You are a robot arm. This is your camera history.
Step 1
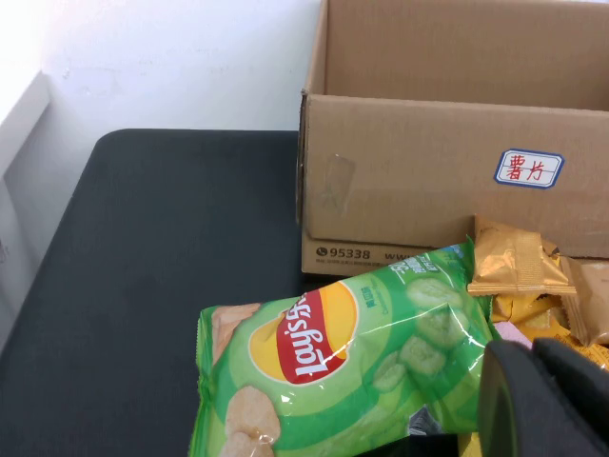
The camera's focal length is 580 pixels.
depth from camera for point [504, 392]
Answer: 9.3 centimeters.
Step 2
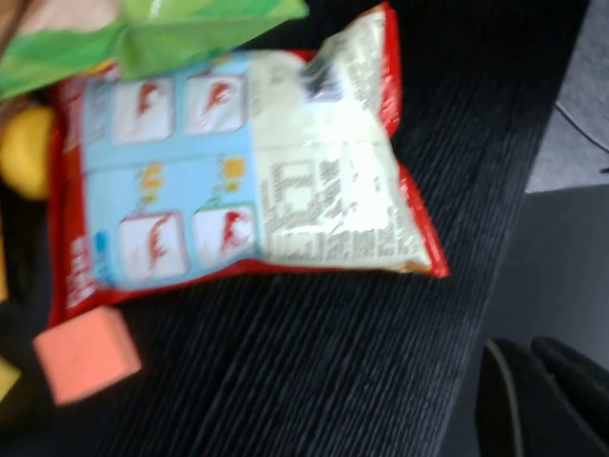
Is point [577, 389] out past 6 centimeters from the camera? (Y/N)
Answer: Y
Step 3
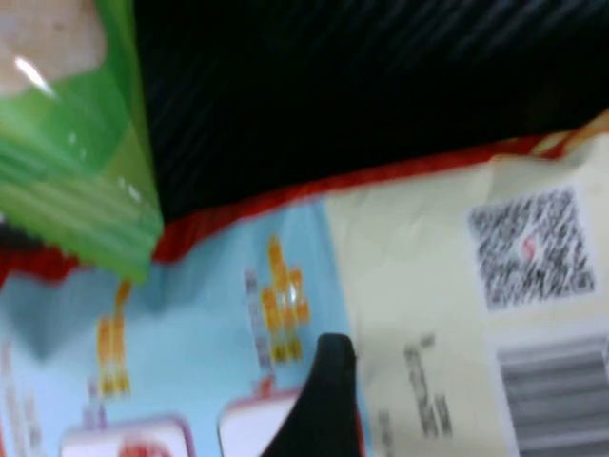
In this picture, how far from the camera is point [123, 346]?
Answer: I'd estimate 12.4 centimeters.
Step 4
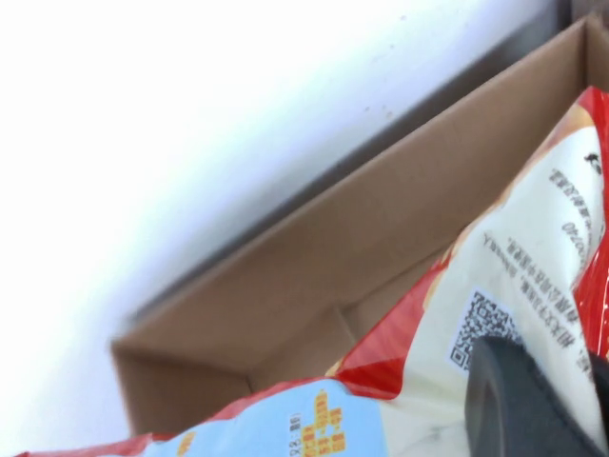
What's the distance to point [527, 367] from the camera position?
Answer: That's 9.6 centimeters.
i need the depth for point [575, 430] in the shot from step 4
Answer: Around 7.8 centimeters.
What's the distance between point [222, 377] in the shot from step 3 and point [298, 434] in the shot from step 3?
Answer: It's about 4.4 centimeters.
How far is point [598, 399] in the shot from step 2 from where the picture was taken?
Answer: I'd say 8.7 centimeters.
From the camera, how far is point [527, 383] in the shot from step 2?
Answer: It's about 9.1 centimeters away.
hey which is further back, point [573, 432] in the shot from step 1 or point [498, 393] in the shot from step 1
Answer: The more distant is point [498, 393] in the shot from step 1.
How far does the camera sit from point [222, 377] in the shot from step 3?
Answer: 11.9 centimeters or so.
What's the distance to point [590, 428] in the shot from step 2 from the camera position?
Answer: The depth is 8.0 centimeters.
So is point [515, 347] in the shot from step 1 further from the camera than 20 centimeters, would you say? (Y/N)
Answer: N
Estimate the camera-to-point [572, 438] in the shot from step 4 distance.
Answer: 7.6 centimeters from the camera.
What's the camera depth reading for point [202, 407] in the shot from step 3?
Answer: Around 11.9 centimeters.
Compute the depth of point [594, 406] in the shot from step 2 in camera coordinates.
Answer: Looks like 8.7 centimeters.
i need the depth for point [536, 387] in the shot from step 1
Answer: Around 9.0 centimeters.
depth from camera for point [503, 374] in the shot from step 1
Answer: Its depth is about 9.6 centimeters.
